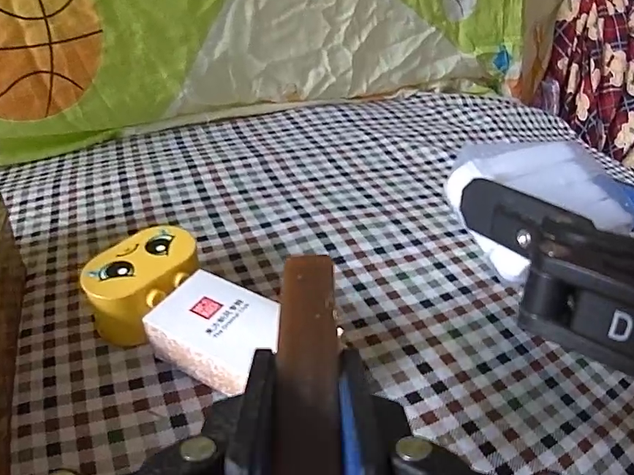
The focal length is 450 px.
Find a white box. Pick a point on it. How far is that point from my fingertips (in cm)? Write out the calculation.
Where the fingertips would meet: at (304, 366), depth ≈ 13.1 cm
White box: at (210, 326), depth ≈ 17.6 cm
Ahead = object depth - fingertip depth = 17.6 - 13.1 = 4.5 cm
Right of the fingertips ≈ -3.8 cm
Down from the fingertips ≈ -0.4 cm
Distance = sqrt(ahead^2 + right^2 + down^2) = sqrt(4.5^2 + (-3.8)^2 + (-0.4)^2) = 5.9 cm
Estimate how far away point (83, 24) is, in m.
0.290
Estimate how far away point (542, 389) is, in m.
0.182
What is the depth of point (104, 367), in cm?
18.5
